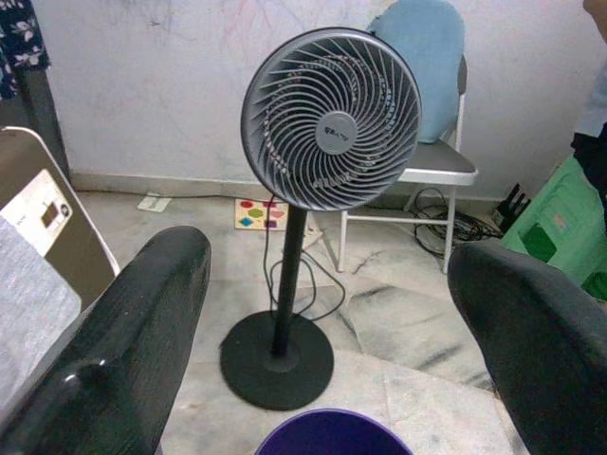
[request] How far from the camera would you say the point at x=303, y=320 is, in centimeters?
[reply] 106.4 centimeters
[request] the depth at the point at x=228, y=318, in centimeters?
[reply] 105.3 centimeters
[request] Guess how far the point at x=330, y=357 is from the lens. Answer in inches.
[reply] 38.9 inches
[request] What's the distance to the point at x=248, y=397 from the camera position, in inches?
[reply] 34.5 inches
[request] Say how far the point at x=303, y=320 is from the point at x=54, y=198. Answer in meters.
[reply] 0.796 meters
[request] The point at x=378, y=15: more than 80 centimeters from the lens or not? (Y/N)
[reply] Y
